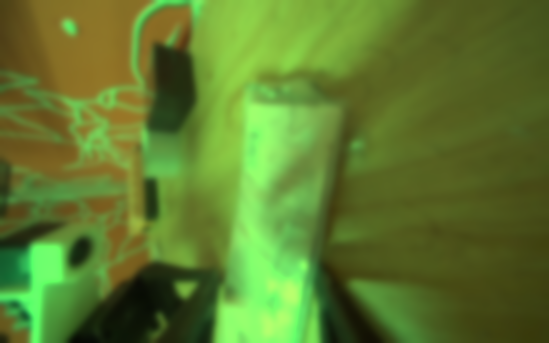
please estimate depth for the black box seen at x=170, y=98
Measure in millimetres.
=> 237mm.
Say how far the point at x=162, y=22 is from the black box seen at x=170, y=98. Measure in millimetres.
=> 127mm.
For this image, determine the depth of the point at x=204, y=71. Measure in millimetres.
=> 227mm.
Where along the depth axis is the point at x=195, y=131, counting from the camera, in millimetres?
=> 257mm.
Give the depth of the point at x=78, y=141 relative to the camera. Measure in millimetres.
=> 468mm.
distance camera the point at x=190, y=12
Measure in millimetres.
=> 273mm.
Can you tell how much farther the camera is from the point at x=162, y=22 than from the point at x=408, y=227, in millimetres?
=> 210mm.
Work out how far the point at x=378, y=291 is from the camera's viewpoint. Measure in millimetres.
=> 75mm.
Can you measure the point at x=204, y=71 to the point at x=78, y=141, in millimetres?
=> 458mm.
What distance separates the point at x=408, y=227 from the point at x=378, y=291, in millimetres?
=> 28mm.
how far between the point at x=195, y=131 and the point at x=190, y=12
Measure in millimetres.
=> 163mm.
